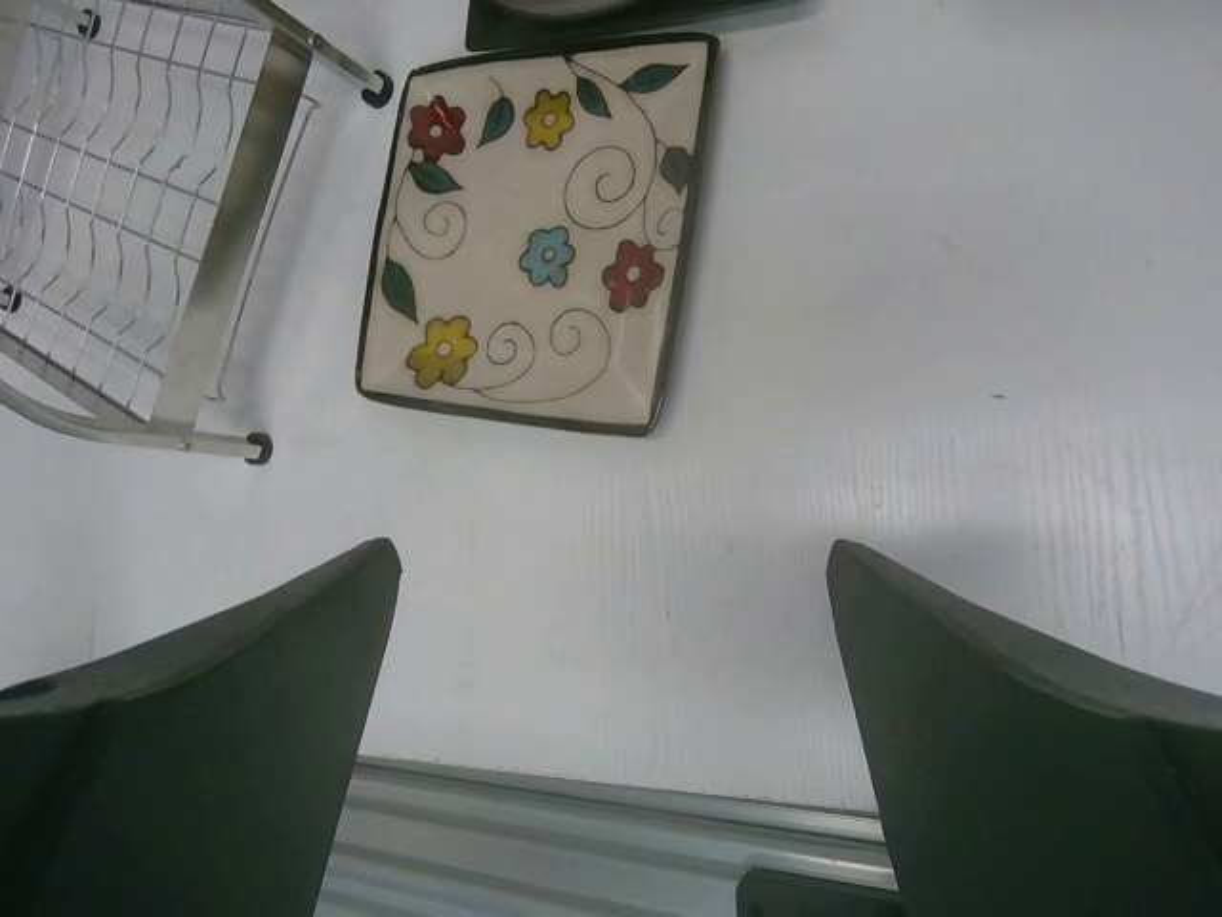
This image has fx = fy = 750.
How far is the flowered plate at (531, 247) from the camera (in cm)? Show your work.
Real size ≈ 20.9 cm
Edge pixels: (507, 418), (559, 53)
Size in pixels = √((559 - 507)² + (418 - 53)²) = 369 px
Depth = focal length × real size / size in pixels = 750 × 20.9 / 369 = 42.5 cm
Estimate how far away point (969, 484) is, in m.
0.323
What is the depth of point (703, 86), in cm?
37.5
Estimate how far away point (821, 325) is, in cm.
35.6
